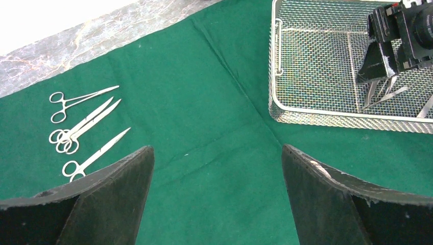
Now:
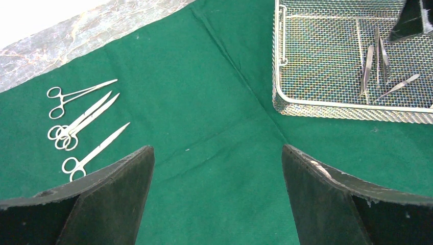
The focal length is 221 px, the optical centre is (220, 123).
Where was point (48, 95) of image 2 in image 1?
[50, 100]
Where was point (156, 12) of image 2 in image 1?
[158, 22]
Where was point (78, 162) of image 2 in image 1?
[78, 166]
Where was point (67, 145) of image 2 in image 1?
[68, 148]
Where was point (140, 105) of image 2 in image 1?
[140, 111]
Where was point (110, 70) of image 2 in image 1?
[112, 76]
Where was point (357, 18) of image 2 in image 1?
[348, 32]
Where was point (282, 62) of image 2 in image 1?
[278, 72]
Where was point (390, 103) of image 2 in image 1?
[380, 113]
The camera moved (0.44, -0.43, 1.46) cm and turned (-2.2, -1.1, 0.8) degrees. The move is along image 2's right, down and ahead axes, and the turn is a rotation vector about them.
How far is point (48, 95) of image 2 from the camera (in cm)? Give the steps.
Match in image 1: (50, 100)
Lens distortion: small
With the camera's turn undone = (50, 100) rotated by (2.2, 1.1, -0.8) degrees = (56, 94)
Parallax in x = 56 - 48 = 8 px, too small to triangulate
Depth by eye ~ 42.4 cm
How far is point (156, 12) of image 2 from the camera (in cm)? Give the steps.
Match in image 1: (158, 22)
Lens distortion: small
With the camera's turn undone = (158, 22) rotated by (2.2, 1.1, -0.8) degrees = (160, 13)
Parallax in x = 160 - 156 = 4 px, too small to triangulate
Depth by eye ~ 47.8 cm
